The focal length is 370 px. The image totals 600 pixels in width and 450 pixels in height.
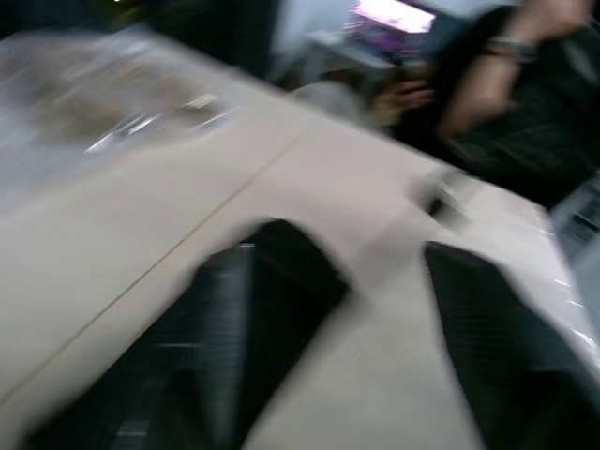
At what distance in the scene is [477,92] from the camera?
840 millimetres

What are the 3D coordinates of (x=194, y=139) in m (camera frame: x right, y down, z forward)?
(-0.132, -0.110, 0.461)

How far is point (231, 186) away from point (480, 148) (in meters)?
0.700

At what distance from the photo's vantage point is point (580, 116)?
0.813 meters

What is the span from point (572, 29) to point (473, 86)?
0.226 metres

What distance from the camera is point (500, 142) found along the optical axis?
85.5cm

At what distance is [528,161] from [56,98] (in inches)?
35.69

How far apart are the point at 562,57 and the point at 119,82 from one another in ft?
2.954

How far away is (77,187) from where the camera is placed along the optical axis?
0.330 meters

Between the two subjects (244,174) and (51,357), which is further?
(244,174)

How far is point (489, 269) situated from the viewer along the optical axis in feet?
0.264

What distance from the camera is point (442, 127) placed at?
902 mm

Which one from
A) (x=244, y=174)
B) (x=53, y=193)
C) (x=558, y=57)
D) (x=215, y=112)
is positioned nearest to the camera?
(x=53, y=193)

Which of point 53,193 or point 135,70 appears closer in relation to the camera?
point 53,193

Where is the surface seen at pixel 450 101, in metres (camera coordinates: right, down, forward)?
(0.364, -0.304, 0.891)

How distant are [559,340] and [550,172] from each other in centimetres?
94.5

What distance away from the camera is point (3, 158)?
0.325 m

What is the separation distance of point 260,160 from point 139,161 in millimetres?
142

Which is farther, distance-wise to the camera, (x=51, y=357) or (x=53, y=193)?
(x=53, y=193)

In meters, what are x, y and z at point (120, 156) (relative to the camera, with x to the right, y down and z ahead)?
(-0.188, -0.074, 0.384)

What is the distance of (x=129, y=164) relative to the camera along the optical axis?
0.379m

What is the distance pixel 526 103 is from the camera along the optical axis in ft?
2.738

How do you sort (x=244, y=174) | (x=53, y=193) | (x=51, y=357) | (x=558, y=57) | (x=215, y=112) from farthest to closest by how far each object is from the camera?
(x=558, y=57) > (x=215, y=112) > (x=244, y=174) > (x=53, y=193) > (x=51, y=357)
